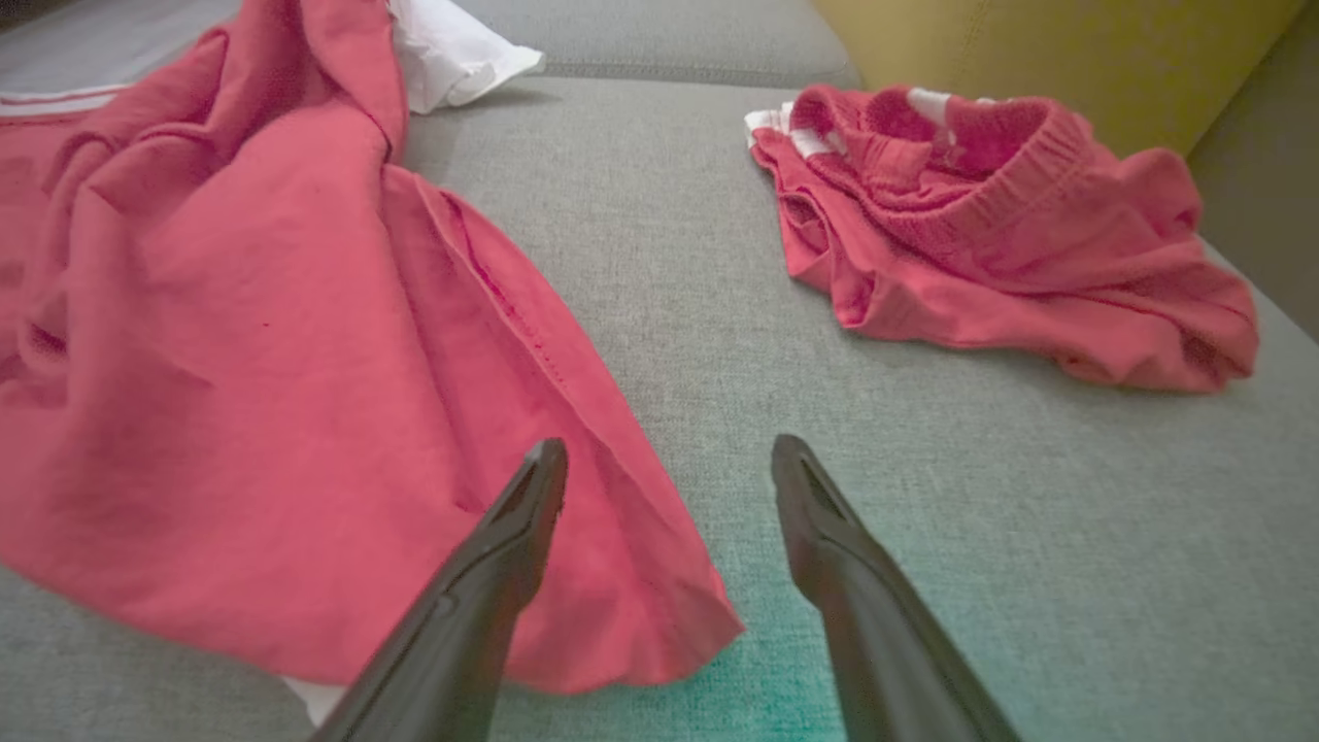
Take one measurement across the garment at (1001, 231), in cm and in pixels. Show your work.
Actual size ≈ 8.0 cm
Endpoints: (978, 348), (1029, 98)
Size in the image = √((1029 - 978)² + (348 - 98)²) = 255 px
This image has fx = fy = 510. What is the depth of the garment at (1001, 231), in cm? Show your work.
Depth = focal length × actual size / size in the image = 510 × 8.0 / 255 = 16.0 cm
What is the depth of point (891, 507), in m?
0.13
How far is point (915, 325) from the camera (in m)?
0.16
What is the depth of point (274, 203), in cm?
15.2
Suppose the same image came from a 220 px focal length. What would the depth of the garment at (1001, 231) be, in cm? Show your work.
Depth = focal length × actual size / size in the image = 220 × 8.0 / 255 = 6.9 cm
